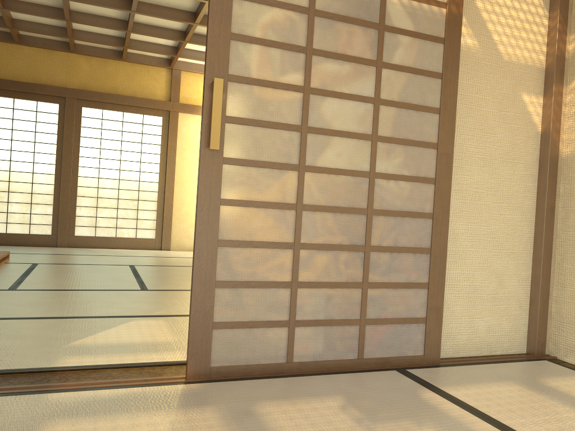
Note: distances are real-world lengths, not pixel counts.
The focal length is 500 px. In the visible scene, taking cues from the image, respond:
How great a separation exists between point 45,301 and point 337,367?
2269mm

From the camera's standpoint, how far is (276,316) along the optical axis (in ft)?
7.48

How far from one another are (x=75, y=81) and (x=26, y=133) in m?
1.05

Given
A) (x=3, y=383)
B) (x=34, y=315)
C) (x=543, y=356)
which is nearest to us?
(x=3, y=383)

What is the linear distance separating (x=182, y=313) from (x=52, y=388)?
4.90ft

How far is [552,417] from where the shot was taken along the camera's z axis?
1959 mm

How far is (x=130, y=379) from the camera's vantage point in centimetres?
209

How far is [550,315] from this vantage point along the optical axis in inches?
115

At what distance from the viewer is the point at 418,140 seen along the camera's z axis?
2.53 meters

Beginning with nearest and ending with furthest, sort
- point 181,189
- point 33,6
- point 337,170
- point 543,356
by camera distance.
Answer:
point 337,170 → point 543,356 → point 33,6 → point 181,189

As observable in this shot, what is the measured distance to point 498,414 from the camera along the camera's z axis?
1.95 meters

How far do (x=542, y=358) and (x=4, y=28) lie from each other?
7.56 m

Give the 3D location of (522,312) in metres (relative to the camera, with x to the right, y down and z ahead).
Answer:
(1.39, 0.57, 2.94)

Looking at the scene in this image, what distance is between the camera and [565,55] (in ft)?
9.54

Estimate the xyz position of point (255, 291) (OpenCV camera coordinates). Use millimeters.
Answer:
(-143, 342, 2240)

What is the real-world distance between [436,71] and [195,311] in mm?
1686

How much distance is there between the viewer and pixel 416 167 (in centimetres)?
253

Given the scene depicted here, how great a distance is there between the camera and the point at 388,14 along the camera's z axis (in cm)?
244

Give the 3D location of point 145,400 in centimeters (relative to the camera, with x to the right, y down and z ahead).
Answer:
(-53, 70, 187)

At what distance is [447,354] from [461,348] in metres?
0.10

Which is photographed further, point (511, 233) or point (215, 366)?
point (511, 233)

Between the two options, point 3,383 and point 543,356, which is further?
point 543,356

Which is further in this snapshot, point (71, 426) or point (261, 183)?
point (261, 183)
